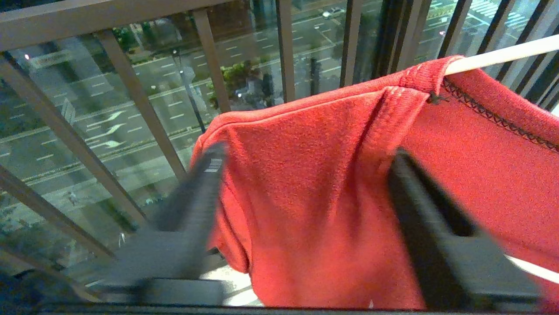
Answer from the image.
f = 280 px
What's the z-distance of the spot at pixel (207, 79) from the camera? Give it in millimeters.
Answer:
about 536 millimetres
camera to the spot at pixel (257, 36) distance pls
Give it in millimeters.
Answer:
about 504 millimetres
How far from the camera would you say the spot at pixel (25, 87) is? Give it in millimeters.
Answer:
about 430 millimetres
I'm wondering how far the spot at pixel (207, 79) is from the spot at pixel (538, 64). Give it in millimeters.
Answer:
about 916 millimetres
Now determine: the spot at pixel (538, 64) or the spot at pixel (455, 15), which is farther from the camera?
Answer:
the spot at pixel (538, 64)
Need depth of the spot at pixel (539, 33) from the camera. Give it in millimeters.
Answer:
about 709 millimetres
